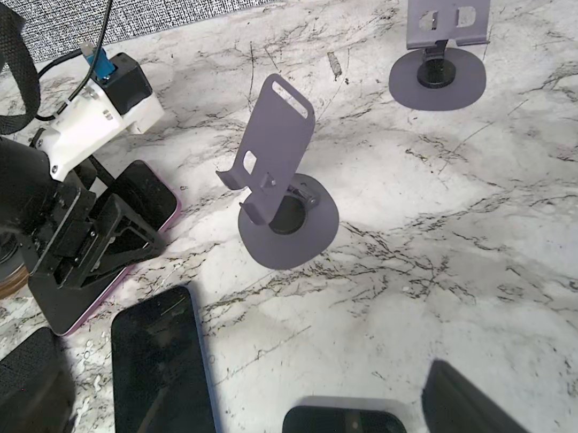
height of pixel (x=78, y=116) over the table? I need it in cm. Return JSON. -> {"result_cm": 12.9}
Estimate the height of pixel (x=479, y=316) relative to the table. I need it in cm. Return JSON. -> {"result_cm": 0.0}
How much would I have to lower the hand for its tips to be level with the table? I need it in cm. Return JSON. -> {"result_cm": 16.3}
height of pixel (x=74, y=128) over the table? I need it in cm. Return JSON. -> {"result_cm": 12.5}
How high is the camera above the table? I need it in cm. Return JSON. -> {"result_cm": 26.5}
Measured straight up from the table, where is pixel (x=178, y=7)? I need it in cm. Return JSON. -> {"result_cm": 3.0}
